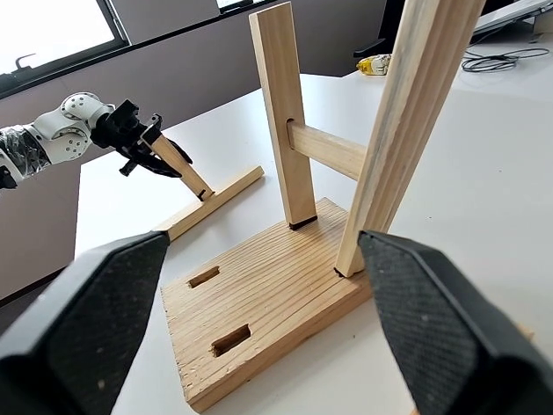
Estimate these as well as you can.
**Find the depth of pixel x=61, y=34. Use cm. Round it.**
Relative to the camera, pixel x=61, y=34 sits at a depth of 107 centimeters.

**Compared with pixel x=316, y=354, is pixel x=169, y=279 closer to the camera?**
no

**Range to pixel x=138, y=398? Use cm. Round it.**
Pixel x=138, y=398 has a depth from the camera of 22 centimeters.

**I want to know how far pixel x=254, y=121 is from the camera. Use cm. Round it.**
Pixel x=254, y=121 sits 69 centimeters from the camera.

**What's the difference between how far pixel x=216, y=169 is and how far pixel x=185, y=346 is from the camera? Use cm. Round it.**
Relative to pixel x=185, y=346, pixel x=216, y=169 is further back by 31 centimeters.

